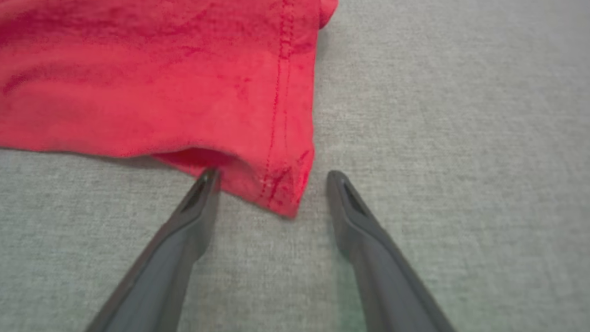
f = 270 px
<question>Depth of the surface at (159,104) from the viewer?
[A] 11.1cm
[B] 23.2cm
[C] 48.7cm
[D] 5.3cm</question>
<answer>A</answer>
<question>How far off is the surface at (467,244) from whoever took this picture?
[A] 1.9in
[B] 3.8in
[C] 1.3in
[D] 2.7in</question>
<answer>B</answer>
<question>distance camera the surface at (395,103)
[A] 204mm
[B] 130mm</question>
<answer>B</answer>
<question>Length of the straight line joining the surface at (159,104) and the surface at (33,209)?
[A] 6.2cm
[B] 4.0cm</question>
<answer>A</answer>
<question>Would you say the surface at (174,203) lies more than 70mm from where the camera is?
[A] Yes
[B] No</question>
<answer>A</answer>
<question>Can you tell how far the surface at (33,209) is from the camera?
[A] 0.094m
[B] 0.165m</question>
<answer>A</answer>
